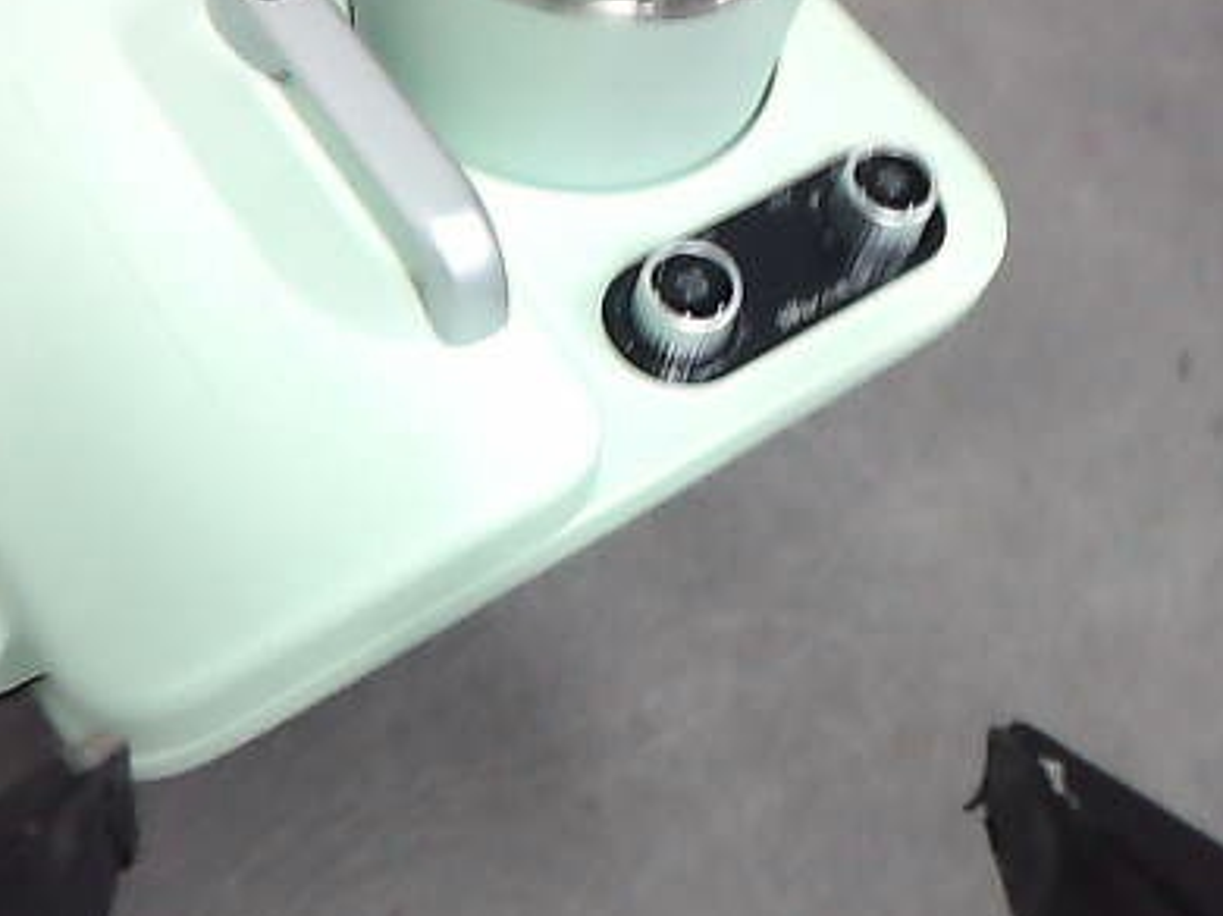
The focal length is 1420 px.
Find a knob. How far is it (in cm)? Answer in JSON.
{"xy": [882, 196], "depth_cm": 46.9}
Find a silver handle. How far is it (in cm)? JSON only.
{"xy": [280, 23], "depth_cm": 40.3}
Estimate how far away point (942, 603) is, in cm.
48.6
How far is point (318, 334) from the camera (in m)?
0.40
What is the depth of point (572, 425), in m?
0.40
